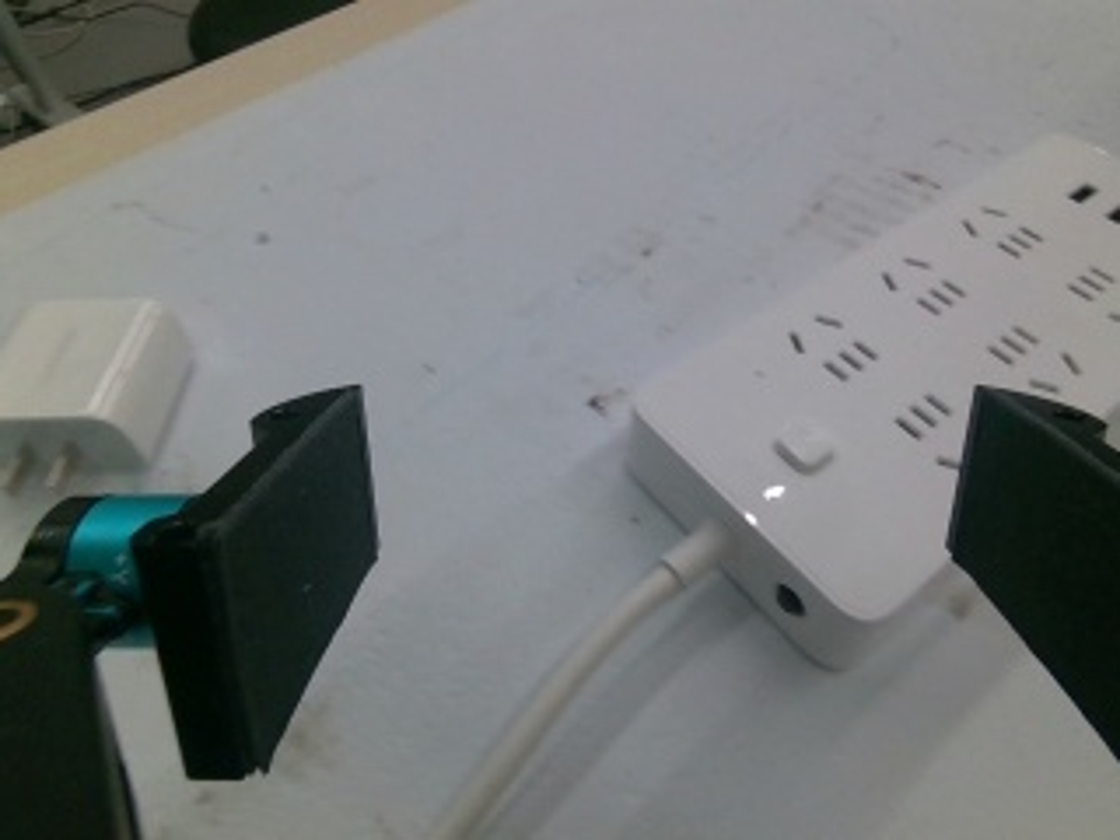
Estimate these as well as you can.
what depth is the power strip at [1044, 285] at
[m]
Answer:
About 0.235 metres
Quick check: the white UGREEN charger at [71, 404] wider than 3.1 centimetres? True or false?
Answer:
True
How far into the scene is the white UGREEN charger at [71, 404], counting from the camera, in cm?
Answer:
About 20.9 centimetres
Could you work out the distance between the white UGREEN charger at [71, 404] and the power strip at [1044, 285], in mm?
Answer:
About 289 millimetres
